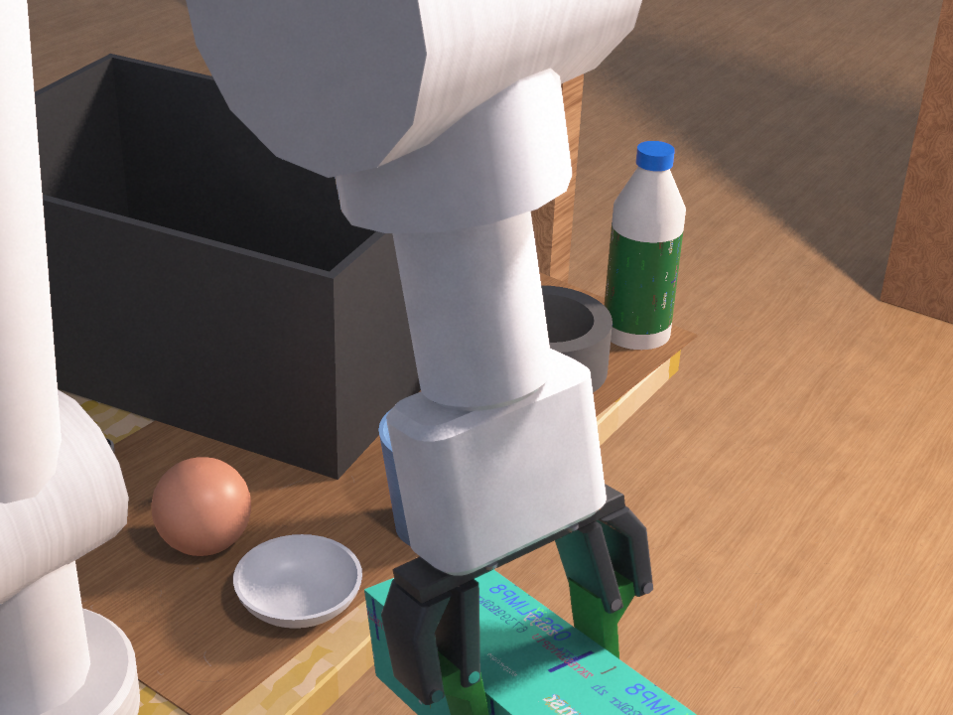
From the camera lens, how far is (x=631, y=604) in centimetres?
224.9

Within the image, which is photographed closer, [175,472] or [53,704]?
[53,704]

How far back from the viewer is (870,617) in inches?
88.27

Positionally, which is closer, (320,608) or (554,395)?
(554,395)

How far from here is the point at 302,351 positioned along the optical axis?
1.03m

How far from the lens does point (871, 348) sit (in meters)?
2.91

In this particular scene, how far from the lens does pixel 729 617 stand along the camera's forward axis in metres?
2.23

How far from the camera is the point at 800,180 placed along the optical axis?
3.55m

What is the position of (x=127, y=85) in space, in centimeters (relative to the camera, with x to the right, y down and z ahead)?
(-31.4, -24.4, 131.3)

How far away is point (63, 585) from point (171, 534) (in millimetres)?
167

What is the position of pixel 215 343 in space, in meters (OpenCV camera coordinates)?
(-0.189, -0.010, 1.060)

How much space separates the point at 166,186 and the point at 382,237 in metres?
0.39

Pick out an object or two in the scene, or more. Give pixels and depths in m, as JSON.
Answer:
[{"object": "bottle", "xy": [645, 251], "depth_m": 1.189}]

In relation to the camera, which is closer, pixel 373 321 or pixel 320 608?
pixel 320 608

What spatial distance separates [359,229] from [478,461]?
2.702ft

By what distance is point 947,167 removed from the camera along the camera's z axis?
9.352 ft

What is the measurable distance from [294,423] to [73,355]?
19.9 cm

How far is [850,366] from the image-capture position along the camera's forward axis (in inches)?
111.98
